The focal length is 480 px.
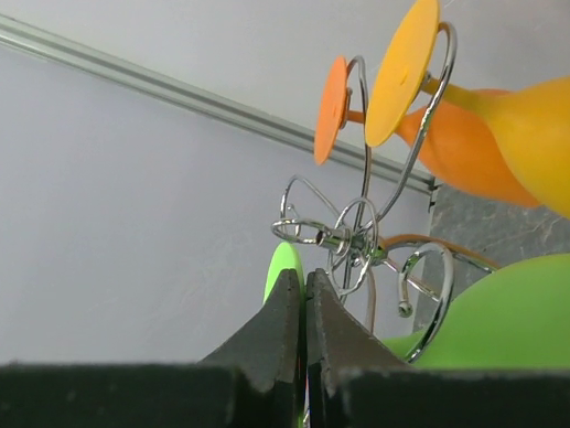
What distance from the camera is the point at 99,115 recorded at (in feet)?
2.35

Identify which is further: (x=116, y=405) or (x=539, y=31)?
(x=539, y=31)

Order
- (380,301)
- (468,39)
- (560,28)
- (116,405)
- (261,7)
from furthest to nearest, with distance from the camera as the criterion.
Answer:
(380,301) → (261,7) → (468,39) → (560,28) → (116,405)

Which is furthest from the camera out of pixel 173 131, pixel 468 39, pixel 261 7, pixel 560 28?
pixel 173 131

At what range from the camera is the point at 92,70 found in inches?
27.86

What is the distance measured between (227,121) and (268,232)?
0.19 metres

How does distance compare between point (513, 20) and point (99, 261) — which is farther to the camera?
point (99, 261)

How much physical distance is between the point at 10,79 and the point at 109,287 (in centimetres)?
32.0

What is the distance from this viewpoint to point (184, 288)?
2.377 feet

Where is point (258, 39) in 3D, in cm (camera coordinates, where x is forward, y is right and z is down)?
(57.9, -3.1, -21.0)

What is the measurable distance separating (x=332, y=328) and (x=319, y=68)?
1.810 ft

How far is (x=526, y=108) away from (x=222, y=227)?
22.55 inches

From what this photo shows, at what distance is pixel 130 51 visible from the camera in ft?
2.24

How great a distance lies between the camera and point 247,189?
77.4cm

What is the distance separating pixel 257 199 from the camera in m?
0.78

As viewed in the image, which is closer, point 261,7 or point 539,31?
point 539,31

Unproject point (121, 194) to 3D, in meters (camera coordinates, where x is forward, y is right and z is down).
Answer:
(0.713, -0.238, -0.028)

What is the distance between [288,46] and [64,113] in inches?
13.69

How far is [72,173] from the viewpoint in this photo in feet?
2.28

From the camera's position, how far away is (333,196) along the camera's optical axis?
0.82 meters

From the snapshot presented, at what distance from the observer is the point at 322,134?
34.5 centimetres

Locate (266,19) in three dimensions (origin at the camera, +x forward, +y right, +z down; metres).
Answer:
(0.537, -0.020, -0.217)

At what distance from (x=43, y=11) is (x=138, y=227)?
0.31 metres
